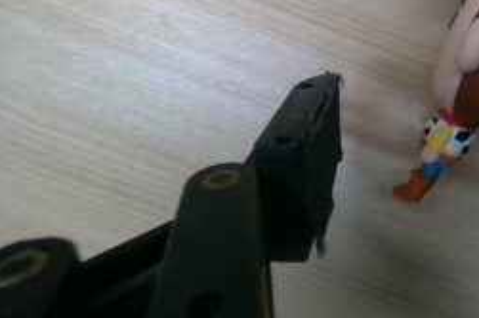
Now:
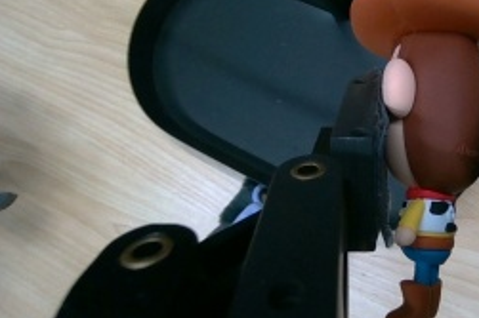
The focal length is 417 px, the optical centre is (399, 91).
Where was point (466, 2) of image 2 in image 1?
moved
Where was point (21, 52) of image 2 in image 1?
out of view
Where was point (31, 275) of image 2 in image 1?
out of view
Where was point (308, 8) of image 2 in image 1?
out of view
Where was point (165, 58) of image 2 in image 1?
out of view
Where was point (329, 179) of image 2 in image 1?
on the gripper
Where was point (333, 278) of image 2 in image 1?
on the gripper
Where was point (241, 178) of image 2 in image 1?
out of view
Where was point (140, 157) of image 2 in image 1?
out of view
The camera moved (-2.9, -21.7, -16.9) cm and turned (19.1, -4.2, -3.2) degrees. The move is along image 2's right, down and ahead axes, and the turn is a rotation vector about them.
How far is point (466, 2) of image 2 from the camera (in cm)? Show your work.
In image 1: it moved, so can't triangulate
Estimated depth ~ 9.0 cm
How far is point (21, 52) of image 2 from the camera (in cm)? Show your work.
In image 1: out of view, so can't triangulate
Estimated depth ~ 38.0 cm
